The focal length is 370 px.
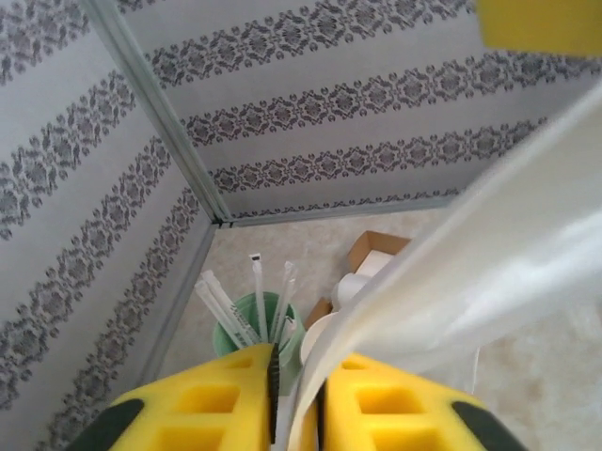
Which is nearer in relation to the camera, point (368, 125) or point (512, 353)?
point (512, 353)

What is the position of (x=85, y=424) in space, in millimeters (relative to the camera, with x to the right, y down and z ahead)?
(-304, 284, 530)

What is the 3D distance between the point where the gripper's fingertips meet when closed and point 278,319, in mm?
375

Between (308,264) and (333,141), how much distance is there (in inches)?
9.69

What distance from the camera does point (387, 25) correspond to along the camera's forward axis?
564 millimetres

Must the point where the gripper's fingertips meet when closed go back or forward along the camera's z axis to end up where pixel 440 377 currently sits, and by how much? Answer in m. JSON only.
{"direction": "forward", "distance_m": 0.360}

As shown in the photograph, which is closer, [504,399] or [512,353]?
[504,399]

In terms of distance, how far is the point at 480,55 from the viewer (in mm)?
572

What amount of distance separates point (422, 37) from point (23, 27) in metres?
0.570

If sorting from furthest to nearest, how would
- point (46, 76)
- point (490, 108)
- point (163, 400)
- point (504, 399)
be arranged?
point (490, 108), point (46, 76), point (504, 399), point (163, 400)

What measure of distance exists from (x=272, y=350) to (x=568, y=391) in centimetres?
50.1

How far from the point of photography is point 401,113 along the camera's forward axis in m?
0.662

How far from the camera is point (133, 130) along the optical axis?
0.676 metres

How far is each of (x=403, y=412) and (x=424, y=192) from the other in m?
0.757

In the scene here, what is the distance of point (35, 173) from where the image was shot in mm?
496

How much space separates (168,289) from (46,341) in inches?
10.26

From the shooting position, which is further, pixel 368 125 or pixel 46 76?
pixel 368 125

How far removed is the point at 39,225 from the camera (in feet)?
1.620

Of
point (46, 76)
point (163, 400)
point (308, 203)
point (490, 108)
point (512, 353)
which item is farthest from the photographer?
point (308, 203)

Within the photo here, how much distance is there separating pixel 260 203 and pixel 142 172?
11.05 inches

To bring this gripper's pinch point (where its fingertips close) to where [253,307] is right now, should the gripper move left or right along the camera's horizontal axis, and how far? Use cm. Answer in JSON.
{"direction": "left", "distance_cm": 5.4}

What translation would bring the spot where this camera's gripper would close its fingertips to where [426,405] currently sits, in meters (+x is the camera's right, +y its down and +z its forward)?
(0.022, -0.003, -0.030)

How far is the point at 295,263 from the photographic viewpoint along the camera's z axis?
0.702 m

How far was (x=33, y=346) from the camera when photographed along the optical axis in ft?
1.548

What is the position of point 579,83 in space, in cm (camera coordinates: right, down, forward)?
(44.9, -22.9, 57.6)

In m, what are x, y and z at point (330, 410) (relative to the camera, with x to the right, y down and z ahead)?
(0.006, 0.032, 0.064)

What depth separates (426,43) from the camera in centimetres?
57.2
